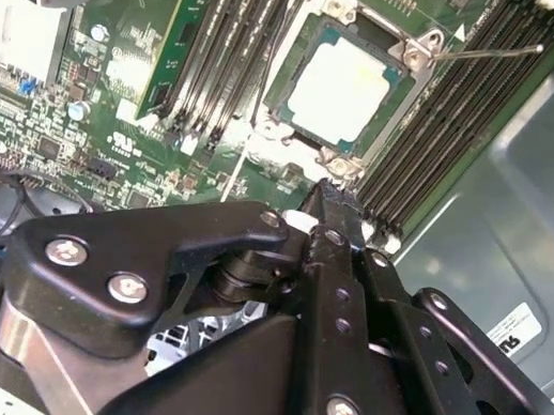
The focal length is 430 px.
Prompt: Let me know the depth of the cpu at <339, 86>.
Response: 0.219 m

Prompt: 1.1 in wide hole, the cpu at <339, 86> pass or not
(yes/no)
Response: no

